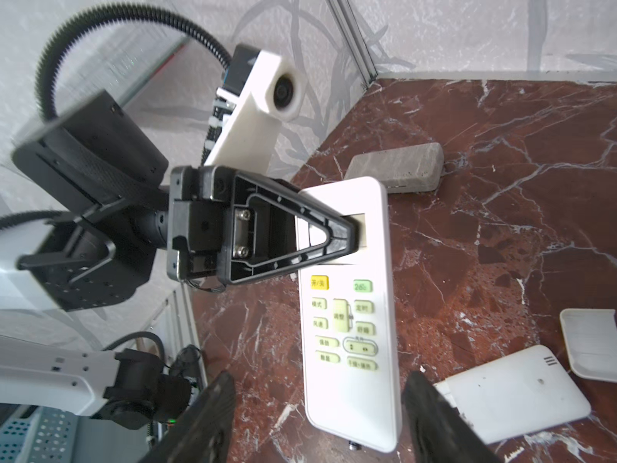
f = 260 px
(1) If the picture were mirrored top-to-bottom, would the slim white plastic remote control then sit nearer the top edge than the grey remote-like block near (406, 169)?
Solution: yes
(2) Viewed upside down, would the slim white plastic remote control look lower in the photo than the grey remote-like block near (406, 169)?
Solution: no
